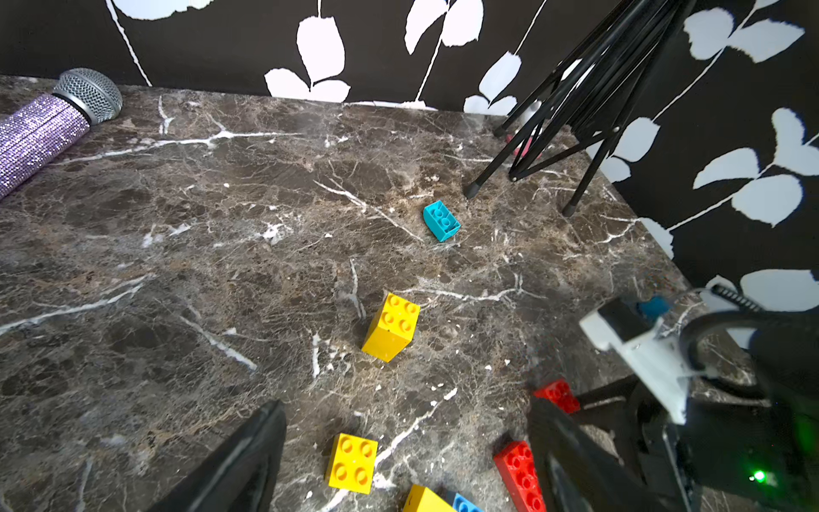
- Operator question: how far should I jog the arm left/right and up/down to center on the tall yellow lego brick at (351, 468)?
- Left: 0.038 metres and down: 0.148 metres
- State the distance between the gripper fingertips and the blue brick at (439, 219).
- 0.324 metres
- Distance of the tall yellow lego brick at (351, 468) from the lens?
- 0.217 metres
